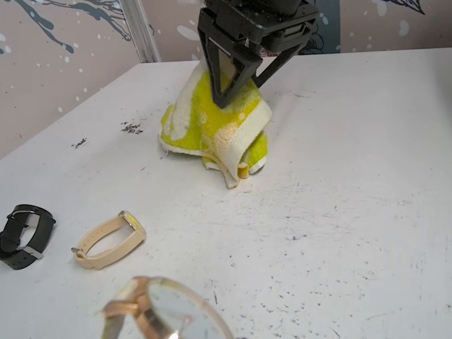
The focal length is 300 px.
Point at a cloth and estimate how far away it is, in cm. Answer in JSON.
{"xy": [220, 135], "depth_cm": 32.2}
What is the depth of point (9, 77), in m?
0.563
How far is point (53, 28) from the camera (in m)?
0.620
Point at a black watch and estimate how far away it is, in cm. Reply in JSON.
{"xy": [15, 256], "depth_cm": 30.5}
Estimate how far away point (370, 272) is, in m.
0.233
